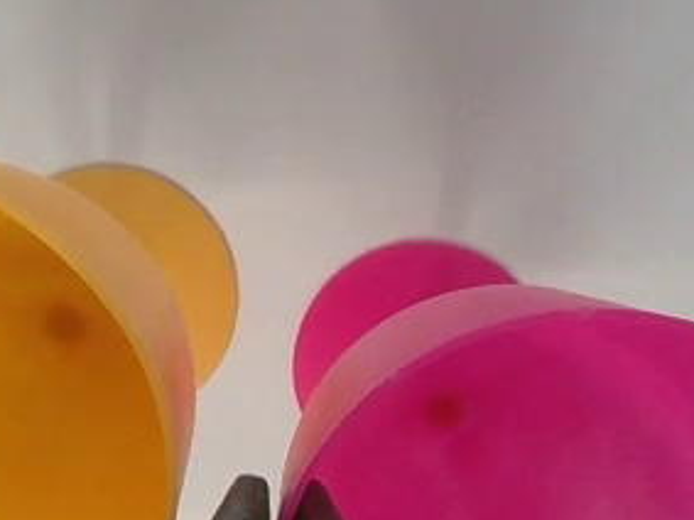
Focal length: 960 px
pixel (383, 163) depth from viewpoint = 28.1 centimeters
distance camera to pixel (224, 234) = 28.1 centimeters
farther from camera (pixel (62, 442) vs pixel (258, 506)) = pixel (62, 442)
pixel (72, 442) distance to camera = 20.6 centimeters
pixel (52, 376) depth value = 21.9 centimeters
